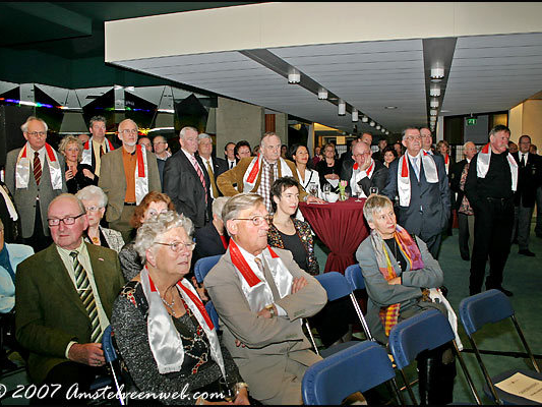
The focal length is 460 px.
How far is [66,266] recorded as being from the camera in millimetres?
2428

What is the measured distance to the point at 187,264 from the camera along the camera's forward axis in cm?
212

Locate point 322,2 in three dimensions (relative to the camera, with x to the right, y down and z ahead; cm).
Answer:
(56, -216, 492)

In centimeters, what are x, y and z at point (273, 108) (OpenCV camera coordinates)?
(5, -247, 1191)

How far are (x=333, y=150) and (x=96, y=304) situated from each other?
660cm

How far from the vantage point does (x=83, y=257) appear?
253 centimetres

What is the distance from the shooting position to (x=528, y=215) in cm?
727

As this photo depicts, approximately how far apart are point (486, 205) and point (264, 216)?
126 inches

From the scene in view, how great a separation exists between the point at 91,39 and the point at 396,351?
614 centimetres

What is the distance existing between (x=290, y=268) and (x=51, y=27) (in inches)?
210

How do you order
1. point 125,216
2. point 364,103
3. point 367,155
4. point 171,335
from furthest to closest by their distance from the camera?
point 364,103, point 367,155, point 125,216, point 171,335

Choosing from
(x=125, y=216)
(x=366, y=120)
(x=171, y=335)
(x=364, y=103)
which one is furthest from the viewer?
(x=366, y=120)

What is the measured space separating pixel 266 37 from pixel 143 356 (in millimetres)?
4079

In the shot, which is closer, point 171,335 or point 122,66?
point 171,335

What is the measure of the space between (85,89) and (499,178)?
5.98 m

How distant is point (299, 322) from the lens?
2406 millimetres

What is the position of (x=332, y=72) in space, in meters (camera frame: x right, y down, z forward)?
(0.88, -1.88, 6.59)

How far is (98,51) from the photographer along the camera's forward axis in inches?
265

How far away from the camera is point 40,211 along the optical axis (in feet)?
12.6

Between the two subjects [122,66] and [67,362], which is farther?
[122,66]

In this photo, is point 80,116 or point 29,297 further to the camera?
point 80,116

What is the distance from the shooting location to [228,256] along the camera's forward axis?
245 cm

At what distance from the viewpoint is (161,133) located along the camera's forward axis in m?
8.98
